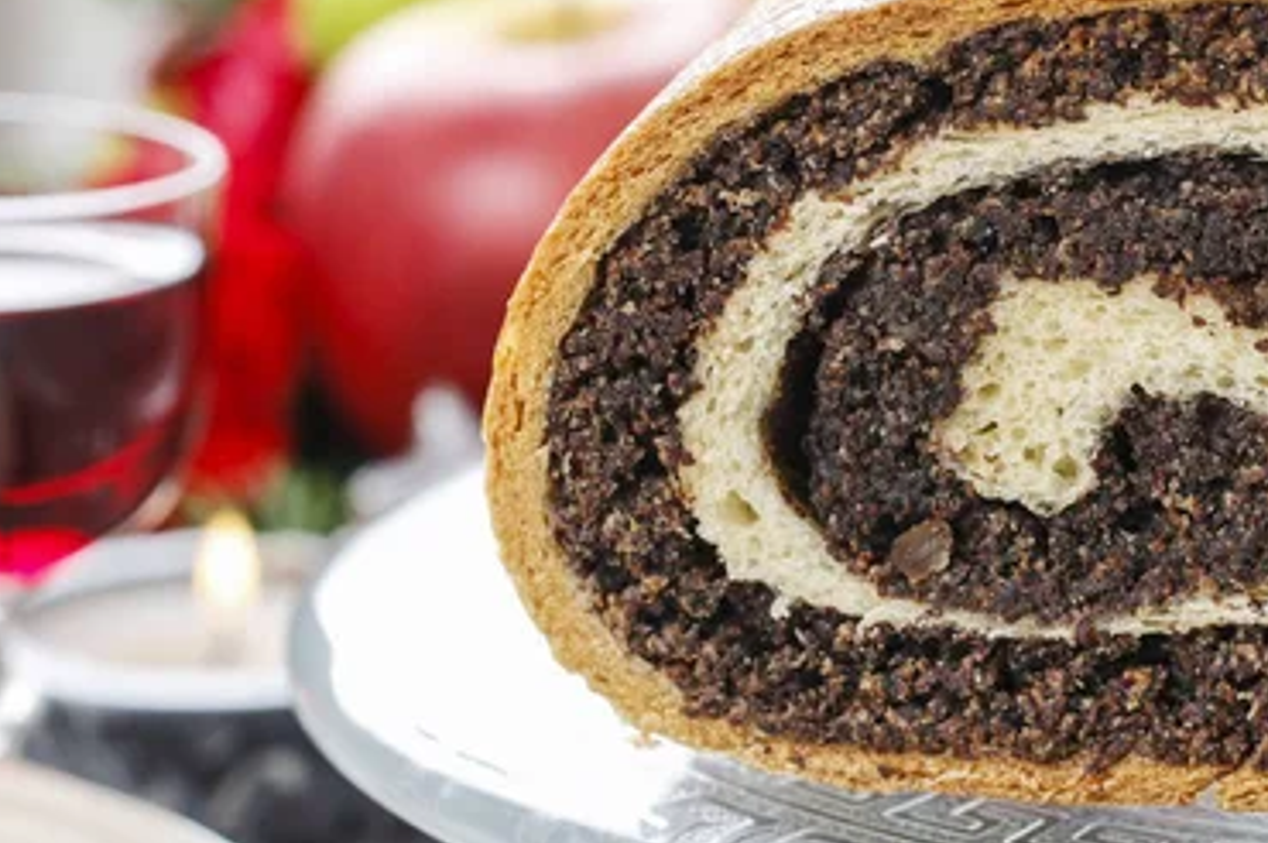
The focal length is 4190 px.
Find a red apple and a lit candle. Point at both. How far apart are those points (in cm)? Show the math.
Red apple: at (474, 155), depth ≈ 67.3 cm
Lit candle: at (169, 618), depth ≈ 58.5 cm
Difference across the image ≈ 7.9 cm
Depth difference = 67.3 - 58.5 = 8.8 cm
Distance = √(difference across the image² + depth difference²) = √(7.9² + 8.8²) = 11.8 cm
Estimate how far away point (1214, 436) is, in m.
0.456
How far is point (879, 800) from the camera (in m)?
0.459
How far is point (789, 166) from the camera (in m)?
0.449
